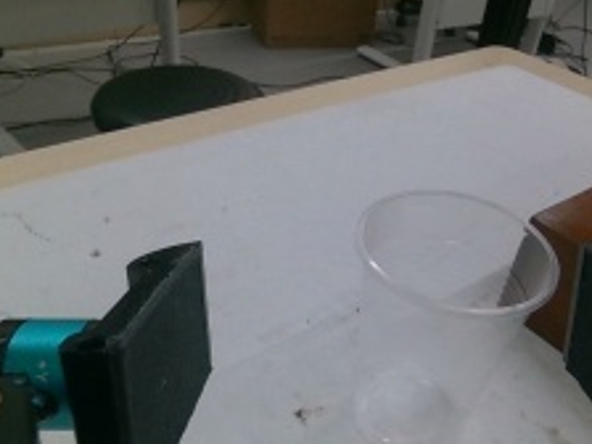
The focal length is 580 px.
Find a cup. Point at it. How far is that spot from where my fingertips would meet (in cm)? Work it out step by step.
Where the fingertips would meet: at (387, 312), depth ≈ 11.4 cm
Cup: at (455, 260), depth ≈ 23.4 cm
Forward = object depth − fingertip depth = 23.4 − 11.4 = 12.0 cm
Right of the fingertips ≈ 3.8 cm
Down from the fingertips ≈ -1.3 cm
Straight-line distance = √(forward² + right² + down²) = √(12.0² + 3.8² + (-1.3)²) = 12.7 cm
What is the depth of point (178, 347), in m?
0.093
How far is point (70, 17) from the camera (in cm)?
163.1
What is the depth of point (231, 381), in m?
0.261
